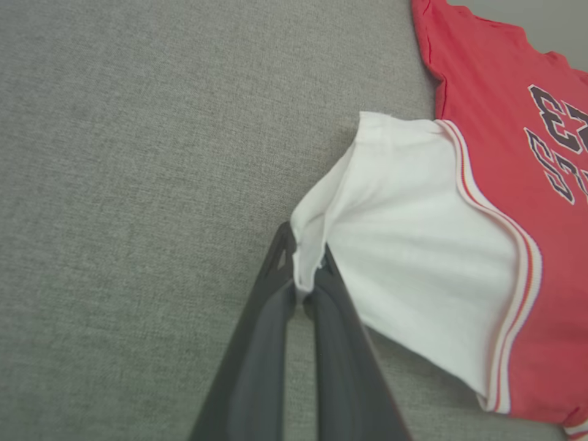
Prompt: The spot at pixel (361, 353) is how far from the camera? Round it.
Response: 0.06 m

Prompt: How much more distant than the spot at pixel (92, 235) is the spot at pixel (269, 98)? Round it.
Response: 0.05 m

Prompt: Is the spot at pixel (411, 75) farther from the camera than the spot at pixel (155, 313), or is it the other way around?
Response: the spot at pixel (411, 75)

